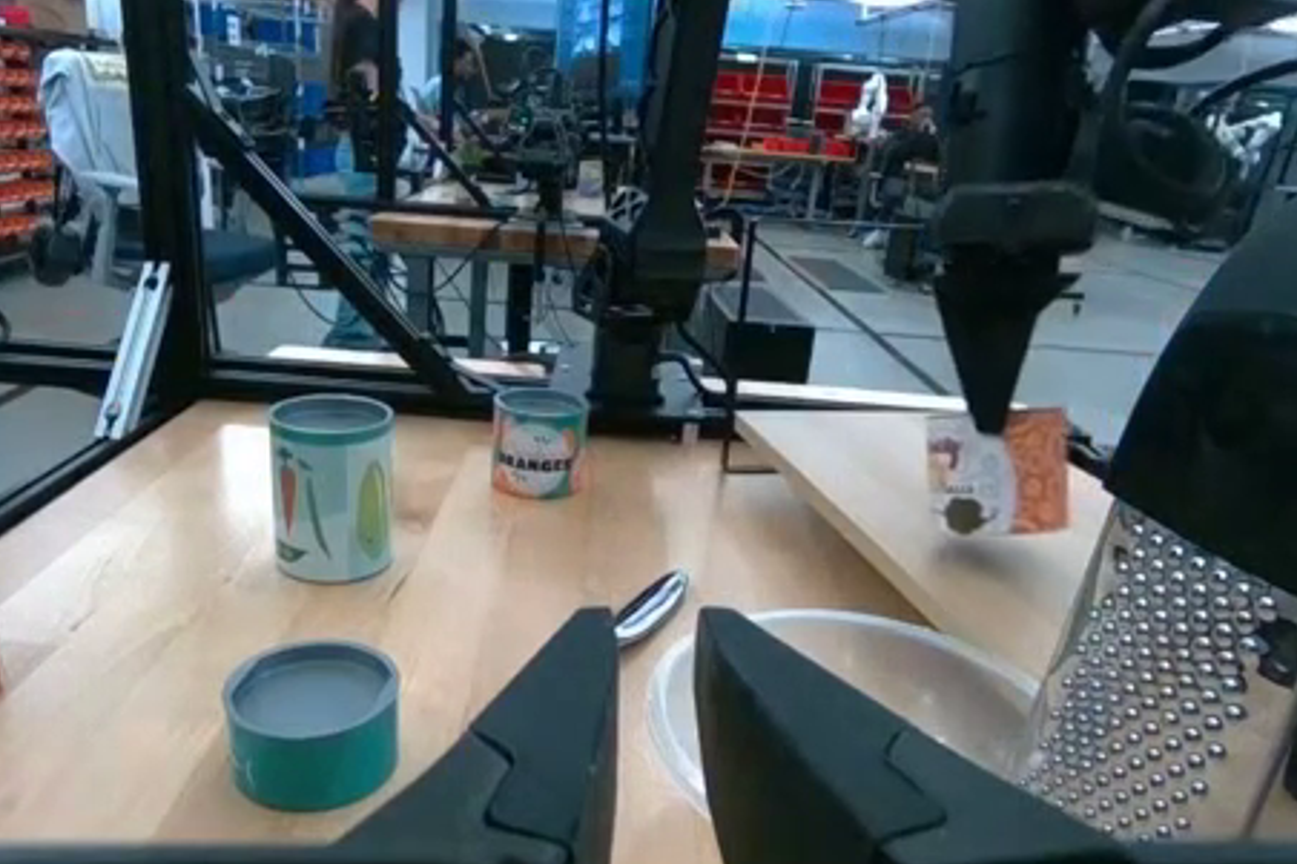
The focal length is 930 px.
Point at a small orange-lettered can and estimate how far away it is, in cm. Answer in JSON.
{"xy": [540, 443], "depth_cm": 60.4}
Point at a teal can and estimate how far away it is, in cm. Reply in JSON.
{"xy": [314, 724], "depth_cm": 34.4}
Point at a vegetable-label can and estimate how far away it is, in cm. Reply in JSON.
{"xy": [331, 483], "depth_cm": 47.1}
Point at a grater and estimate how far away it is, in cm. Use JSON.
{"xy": [1269, 564], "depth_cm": 16.0}
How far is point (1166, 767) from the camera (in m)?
0.191
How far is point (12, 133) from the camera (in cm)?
381.3
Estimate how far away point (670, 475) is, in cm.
67.3
